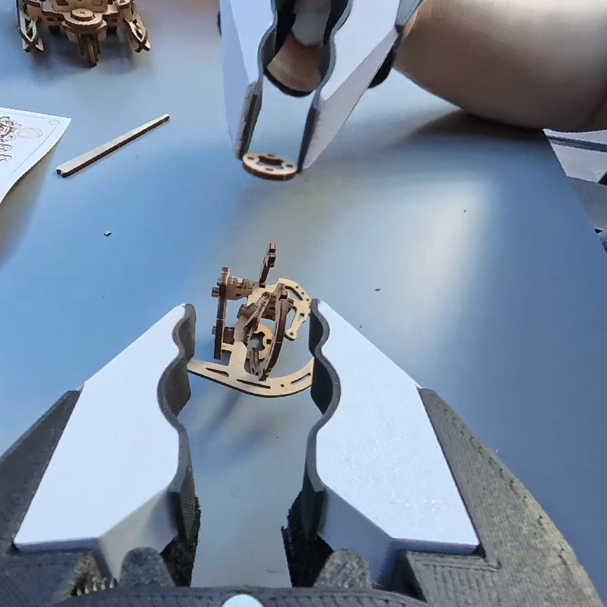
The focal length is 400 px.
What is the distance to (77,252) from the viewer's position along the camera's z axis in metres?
0.210

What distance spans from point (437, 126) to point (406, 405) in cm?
33.9

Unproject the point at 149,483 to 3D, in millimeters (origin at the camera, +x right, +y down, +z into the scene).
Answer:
(-28, 33, 66)

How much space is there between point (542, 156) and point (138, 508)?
0.413 meters

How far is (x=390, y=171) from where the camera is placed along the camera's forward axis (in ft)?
1.041

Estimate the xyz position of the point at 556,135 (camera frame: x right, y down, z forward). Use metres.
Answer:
(1.126, -0.745, 2.078)

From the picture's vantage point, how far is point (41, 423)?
7.6 cm

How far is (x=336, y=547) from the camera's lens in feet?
0.228

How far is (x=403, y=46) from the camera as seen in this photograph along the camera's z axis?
0.321 metres

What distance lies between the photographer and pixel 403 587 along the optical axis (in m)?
0.059

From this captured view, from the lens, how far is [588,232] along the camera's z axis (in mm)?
320

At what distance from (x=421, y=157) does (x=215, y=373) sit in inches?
10.16

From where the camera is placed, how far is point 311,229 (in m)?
0.261

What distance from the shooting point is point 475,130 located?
0.379m

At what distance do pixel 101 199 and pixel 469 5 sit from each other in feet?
0.924

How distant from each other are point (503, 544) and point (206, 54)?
1.366 ft

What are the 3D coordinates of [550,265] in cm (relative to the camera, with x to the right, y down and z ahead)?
(15.8, -2.2, 28.8)
